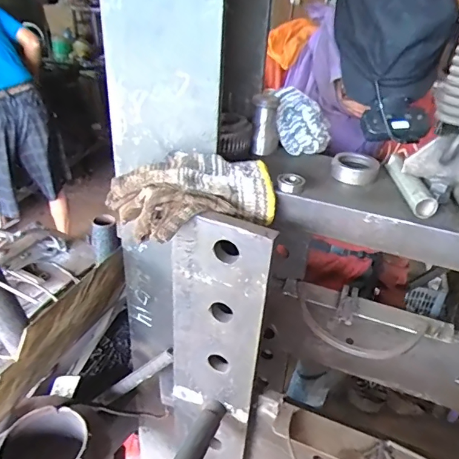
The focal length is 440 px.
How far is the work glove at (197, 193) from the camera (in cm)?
54.2
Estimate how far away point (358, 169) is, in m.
0.57
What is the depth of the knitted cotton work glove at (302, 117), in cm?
67.1
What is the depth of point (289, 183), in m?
0.54
